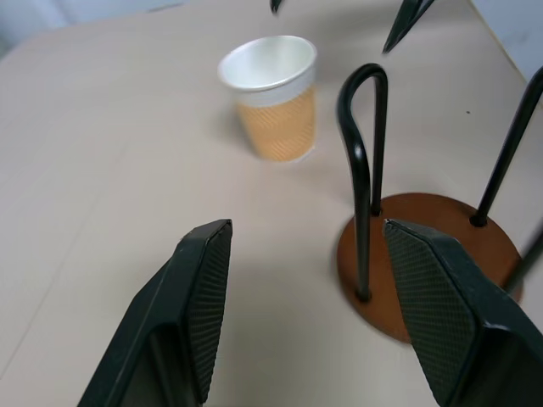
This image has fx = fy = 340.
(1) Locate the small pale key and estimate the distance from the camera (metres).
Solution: This photo doesn't show any small pale key.
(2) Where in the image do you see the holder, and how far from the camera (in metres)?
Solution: (x=399, y=209), 0.233m
